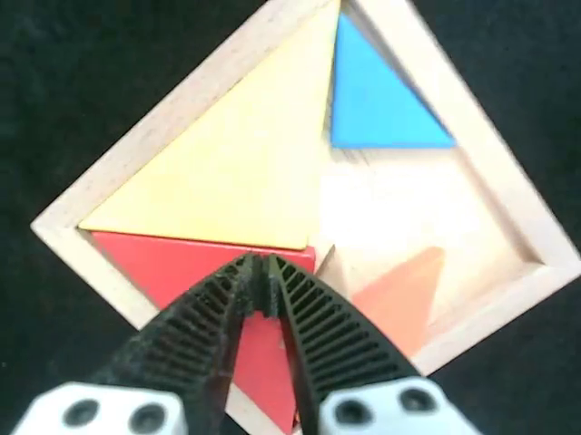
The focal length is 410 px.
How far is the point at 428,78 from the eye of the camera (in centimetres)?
12.1

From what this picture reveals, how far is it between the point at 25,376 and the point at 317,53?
0.15 meters

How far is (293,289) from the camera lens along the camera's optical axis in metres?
0.12

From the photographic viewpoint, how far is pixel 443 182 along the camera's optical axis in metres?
0.13

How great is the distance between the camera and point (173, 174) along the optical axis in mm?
126

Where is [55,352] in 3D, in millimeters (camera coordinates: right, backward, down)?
(-81, -146, 50)

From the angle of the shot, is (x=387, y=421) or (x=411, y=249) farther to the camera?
(x=411, y=249)

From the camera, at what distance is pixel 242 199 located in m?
0.13

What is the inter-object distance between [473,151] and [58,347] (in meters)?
0.15

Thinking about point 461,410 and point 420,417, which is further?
point 461,410

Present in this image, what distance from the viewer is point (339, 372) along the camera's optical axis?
0.09 metres

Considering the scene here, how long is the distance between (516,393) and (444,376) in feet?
0.09

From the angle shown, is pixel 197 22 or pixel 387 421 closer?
pixel 387 421

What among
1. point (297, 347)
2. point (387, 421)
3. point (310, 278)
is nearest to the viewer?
point (387, 421)

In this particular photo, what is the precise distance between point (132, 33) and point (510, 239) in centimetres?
13.5

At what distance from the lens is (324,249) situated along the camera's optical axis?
0.447 feet

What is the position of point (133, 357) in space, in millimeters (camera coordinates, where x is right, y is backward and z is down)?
(-32, -88, 31)

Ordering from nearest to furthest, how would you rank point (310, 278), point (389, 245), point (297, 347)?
point (297, 347) → point (310, 278) → point (389, 245)

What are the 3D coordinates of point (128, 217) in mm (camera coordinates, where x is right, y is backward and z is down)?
(-49, -129, 2)

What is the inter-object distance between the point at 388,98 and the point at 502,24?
3.9cm

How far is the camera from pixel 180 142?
12.4 centimetres

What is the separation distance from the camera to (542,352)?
148mm

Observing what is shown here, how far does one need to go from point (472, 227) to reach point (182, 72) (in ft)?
0.34
